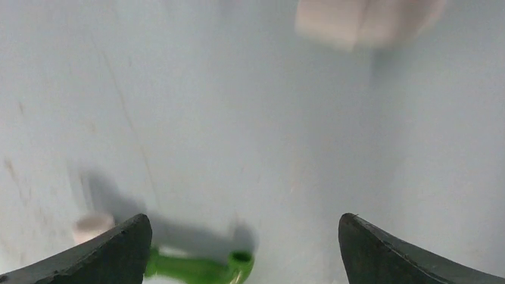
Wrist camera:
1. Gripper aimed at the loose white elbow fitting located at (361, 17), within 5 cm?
no
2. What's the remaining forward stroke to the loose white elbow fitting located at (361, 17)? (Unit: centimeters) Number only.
8.2
